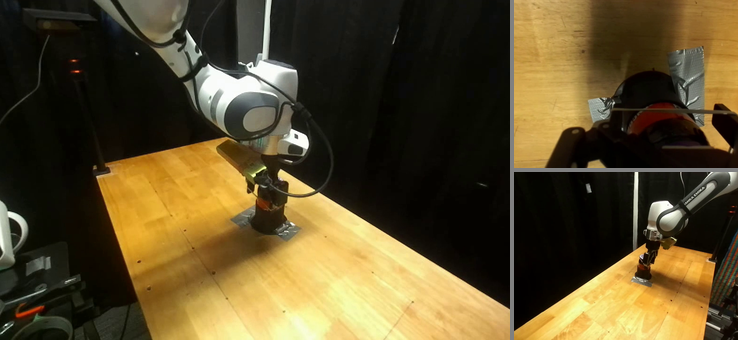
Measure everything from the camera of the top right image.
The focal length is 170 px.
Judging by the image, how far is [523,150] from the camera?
0.853 feet

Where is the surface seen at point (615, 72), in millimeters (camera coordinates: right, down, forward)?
(-13, -15, 227)

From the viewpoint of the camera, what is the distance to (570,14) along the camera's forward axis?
20.0cm

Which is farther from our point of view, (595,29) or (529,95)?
(529,95)

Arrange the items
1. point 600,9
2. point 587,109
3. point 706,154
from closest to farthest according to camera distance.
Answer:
point 706,154, point 600,9, point 587,109

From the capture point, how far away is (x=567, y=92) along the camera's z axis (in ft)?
0.764

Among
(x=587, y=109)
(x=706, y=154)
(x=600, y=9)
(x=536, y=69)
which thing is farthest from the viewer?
(x=587, y=109)

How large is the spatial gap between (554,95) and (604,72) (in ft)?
0.242

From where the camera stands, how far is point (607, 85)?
0.233 meters

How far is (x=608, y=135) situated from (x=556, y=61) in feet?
0.499

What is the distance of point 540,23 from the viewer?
20.3cm

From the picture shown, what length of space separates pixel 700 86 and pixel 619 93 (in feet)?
0.377

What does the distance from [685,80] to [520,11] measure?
21.7 centimetres

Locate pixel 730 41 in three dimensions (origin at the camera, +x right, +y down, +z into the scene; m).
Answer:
(0.138, -0.056, 0.219)

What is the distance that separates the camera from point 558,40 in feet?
0.689

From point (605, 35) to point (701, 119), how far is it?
18.3cm

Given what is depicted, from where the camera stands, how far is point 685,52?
0.726ft

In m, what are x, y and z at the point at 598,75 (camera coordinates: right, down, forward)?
(-0.036, -0.011, 0.227)

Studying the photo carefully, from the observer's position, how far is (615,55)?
21.9 cm

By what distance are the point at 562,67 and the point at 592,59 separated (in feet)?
0.129

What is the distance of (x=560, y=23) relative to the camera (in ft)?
0.667

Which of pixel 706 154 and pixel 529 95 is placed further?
pixel 529 95
